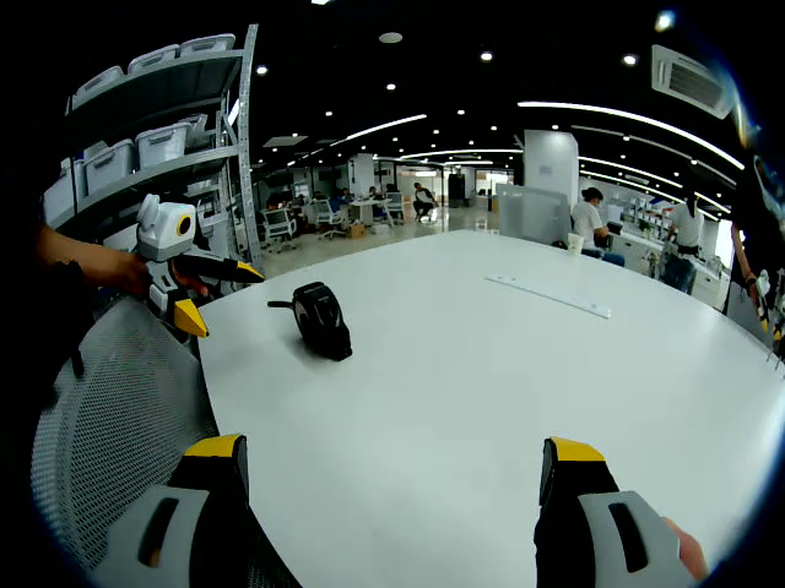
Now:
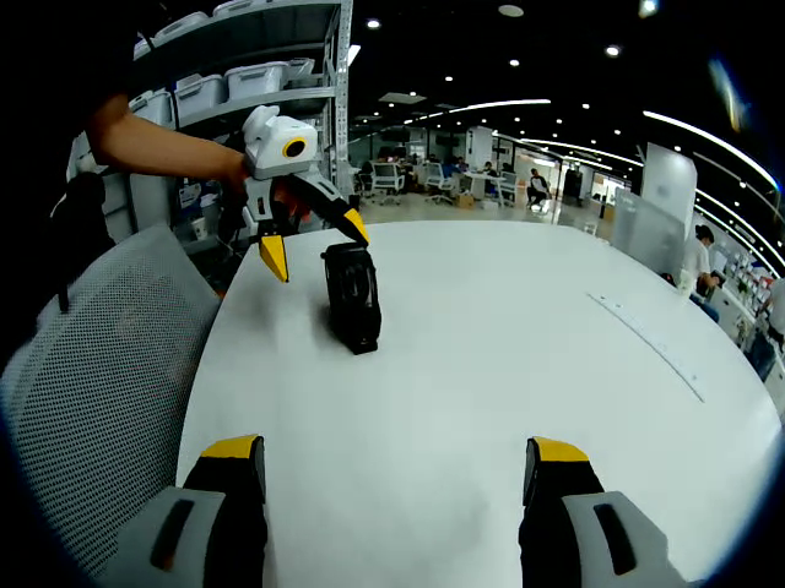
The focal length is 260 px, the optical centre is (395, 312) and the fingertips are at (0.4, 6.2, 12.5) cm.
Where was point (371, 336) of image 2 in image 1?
[347, 346]
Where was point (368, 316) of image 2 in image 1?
[339, 333]
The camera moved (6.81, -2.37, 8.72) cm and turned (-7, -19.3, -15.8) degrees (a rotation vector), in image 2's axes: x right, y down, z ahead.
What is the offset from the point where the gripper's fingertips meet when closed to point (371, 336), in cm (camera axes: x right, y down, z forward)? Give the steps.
In image 1: (347, 346)
Lens distortion: small
Corrected for the turn = (347, 346) rotated by (7, 19.3, 15.8) degrees = (431, 312)
Shift in x = 431 - 371 = 60 px
Pixels from centre = 431 - 395 = 36 px
Depth = (focal length × move right - pixels from centre × move ahead) / shift = (260 × 6.81 - 36 × 8.72) / 60 = (1770.6 - 313.92) / 60 = 1456.68 / 60 = 24.3 cm
Right of the camera = (x - centre x) × depth / focal length = (371 - 395) × 24.3 / 260 = -2.2 cm
Down from the camera = (y - centre y) × depth / focal length = (336 - 312) × 24.3 / 260 = 2.2 cm
From the fingertips = (right, down, depth) - fingertips = (-2.2, 2.2, 24.3) - (0.4, 6.2, 12.5) = (-2.6, -4.0, 11.8) cm
Between the fingers? no
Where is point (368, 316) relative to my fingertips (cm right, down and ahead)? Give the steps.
In image 1: (339, 333)
Lens distortion: small
Corrected for the turn = (339, 333) rotated by (7, 19.3, 15.8) degrees = (427, 297)
Shift in x = 427 - 368 = 59 px
Pixels from centre = 427 - 395 = 32 px
Depth = (focal length × move right - pixels from centre × move ahead) / shift = (260 × 6.81 - 32 × 8.72) / 59 = (1770.6 - 279.04) / 59 = 1491.56 / 59 = 25.3 cm
Right of the camera = (x - centre x) × depth / focal length = (368 - 395) × 25.3 / 260 = -2.6 cm
Down from the camera = (y - centre y) × depth / focal length = (316 - 312) × 25.3 / 260 = 0.4 cm
From the fingertips = (right, down, depth) - fingertips = (-2.6, 0.4, 25.3) - (0.4, 6.2, 12.5) = (-3.0, -5.8, 12.8) cm
Between the fingers? no
